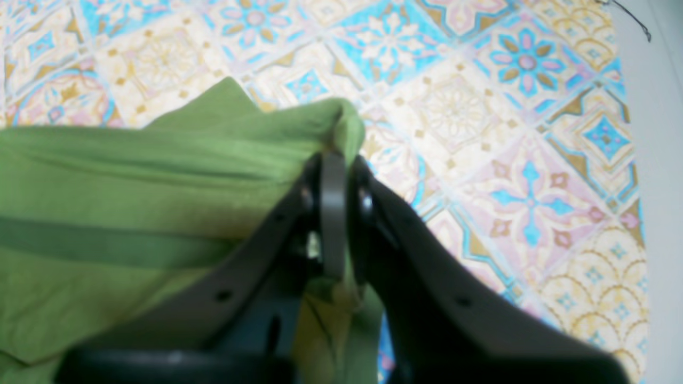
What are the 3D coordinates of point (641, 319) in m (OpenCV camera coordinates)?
(0.202, 0.085, 0.193)

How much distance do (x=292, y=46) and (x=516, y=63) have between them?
0.651ft

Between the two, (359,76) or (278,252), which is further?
(359,76)

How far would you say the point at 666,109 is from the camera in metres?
0.249

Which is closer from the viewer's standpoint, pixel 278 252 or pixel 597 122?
pixel 278 252

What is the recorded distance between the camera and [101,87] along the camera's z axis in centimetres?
23.5

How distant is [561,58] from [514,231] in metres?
0.176

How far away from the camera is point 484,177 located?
221 millimetres

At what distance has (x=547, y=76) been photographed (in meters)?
0.254

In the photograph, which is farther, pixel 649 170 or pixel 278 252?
pixel 649 170

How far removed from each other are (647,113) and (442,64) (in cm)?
18.1

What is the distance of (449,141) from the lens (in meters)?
0.230

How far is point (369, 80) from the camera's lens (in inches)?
9.64

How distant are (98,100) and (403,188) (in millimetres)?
250

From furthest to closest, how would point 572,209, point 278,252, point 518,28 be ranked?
1. point 518,28
2. point 572,209
3. point 278,252

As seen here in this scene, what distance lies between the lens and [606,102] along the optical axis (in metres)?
0.248

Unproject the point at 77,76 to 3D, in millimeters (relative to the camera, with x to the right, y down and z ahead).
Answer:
(-217, -96, 238)

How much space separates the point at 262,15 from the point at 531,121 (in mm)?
249

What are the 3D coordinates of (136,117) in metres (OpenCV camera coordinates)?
(-0.161, -0.059, 0.228)

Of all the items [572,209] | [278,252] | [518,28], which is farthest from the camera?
[518,28]

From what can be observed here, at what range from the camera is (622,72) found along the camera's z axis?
0.260 metres

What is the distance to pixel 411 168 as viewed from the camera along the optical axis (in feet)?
0.728

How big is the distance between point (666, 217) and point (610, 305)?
89 millimetres
